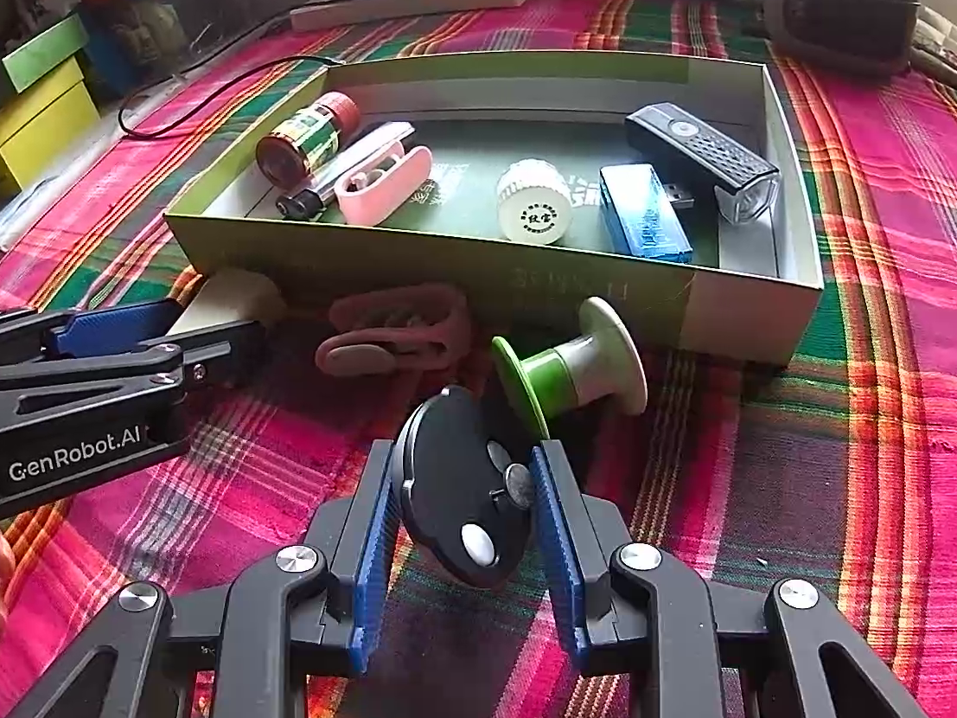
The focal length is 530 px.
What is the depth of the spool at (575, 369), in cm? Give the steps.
Physical span ≈ 3.3 cm
Opposite edges: (505, 395), (635, 348)
Apparent span = sqrt((635 - 505)^2 + (395 - 348)^2) = 138 px
Distance from the camera = focal length * physical span / apparent span = 530 * 3.3 / 138 = 12.7 cm
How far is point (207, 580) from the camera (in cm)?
13.0
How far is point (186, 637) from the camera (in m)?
0.06
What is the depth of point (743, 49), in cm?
30.4
